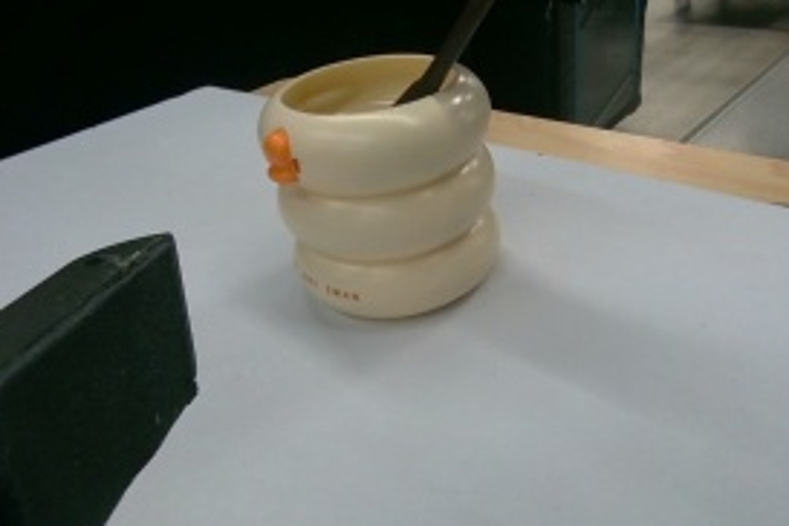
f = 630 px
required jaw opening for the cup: 95 mm.
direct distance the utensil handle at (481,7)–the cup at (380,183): 78 mm.
